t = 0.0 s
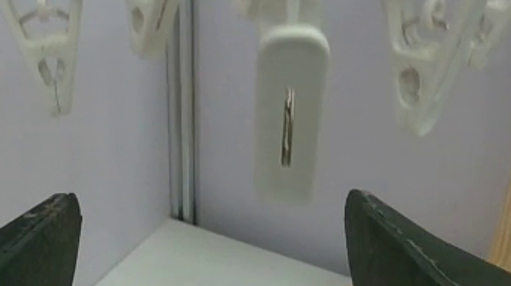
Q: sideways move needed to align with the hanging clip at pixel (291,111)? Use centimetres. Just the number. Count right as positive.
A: 1.8
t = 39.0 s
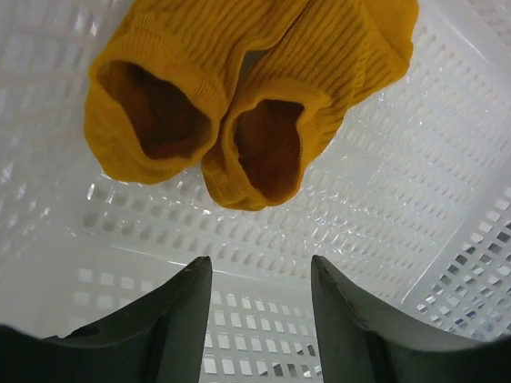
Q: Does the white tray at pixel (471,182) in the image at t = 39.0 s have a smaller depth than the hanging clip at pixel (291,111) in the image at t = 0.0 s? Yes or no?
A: no
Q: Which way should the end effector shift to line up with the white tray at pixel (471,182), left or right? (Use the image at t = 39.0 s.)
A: right
